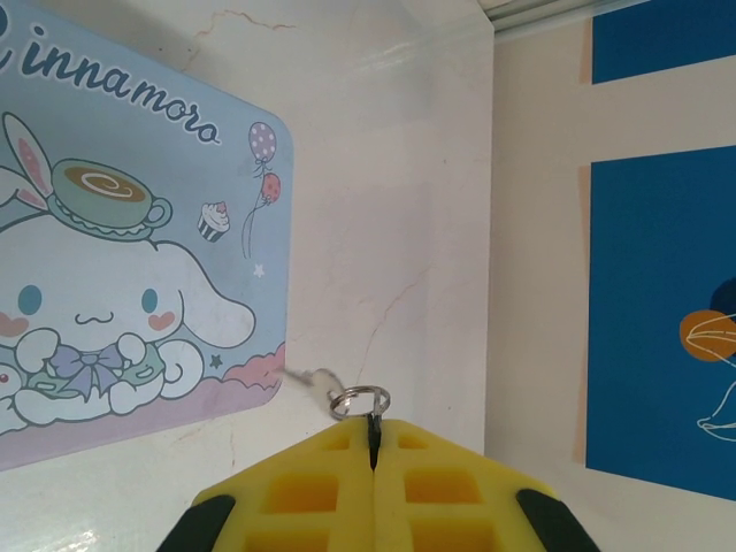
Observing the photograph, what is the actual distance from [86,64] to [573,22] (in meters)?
0.718

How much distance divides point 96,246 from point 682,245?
0.645 metres

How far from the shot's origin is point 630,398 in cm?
58.8

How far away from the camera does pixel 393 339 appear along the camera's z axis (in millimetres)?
432

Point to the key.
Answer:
(336, 403)

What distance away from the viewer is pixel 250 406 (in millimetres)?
191

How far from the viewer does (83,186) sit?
5.33 inches

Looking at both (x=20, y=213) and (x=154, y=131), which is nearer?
(x=20, y=213)

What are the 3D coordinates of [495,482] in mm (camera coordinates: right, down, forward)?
(19, 30, 66)

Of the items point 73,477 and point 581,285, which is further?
point 581,285

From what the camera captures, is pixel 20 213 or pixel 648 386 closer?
pixel 20 213

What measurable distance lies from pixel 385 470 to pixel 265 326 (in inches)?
5.36

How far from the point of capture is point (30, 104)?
0.406 ft

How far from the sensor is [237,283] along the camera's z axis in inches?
7.25

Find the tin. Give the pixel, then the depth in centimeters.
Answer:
[105,289], 14.1 centimeters

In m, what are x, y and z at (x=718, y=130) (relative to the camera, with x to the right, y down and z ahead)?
(0.433, -0.179, 0.554)

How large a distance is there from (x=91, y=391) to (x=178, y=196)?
7.1cm

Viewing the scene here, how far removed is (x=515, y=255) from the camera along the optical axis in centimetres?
68.0

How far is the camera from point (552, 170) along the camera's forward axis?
2.162 feet
